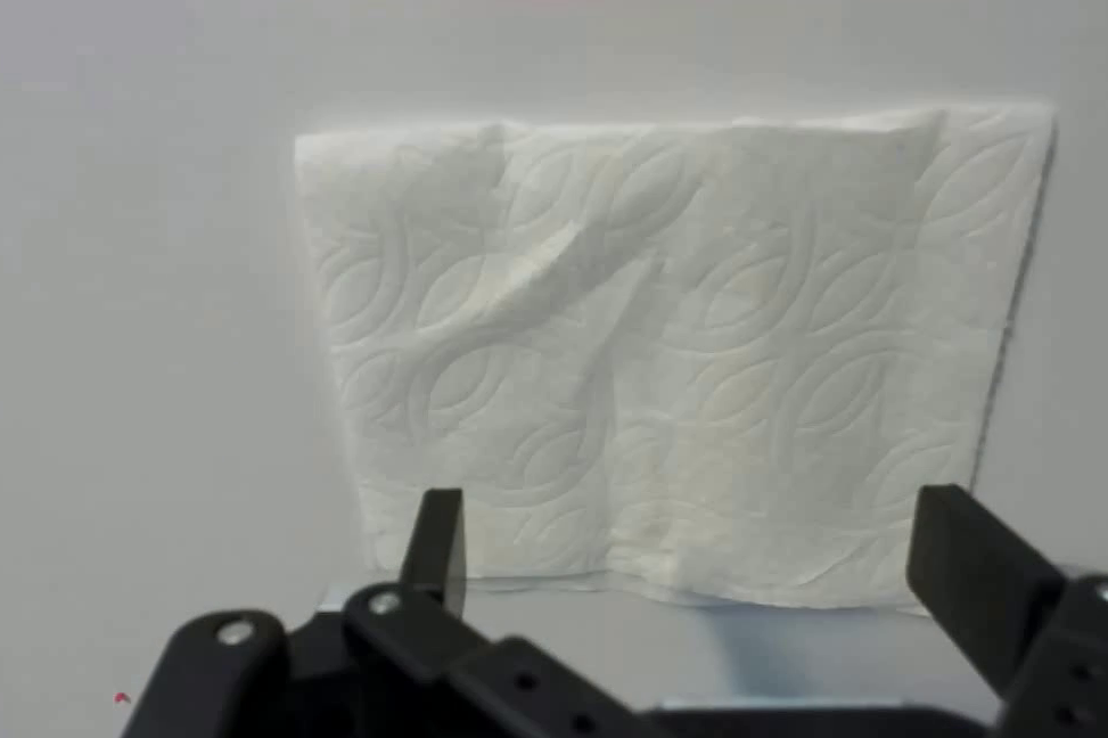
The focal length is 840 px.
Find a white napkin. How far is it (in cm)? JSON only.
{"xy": [670, 343], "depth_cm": 22.5}
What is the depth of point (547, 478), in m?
0.250
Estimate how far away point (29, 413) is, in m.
0.267
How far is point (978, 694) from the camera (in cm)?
27.1
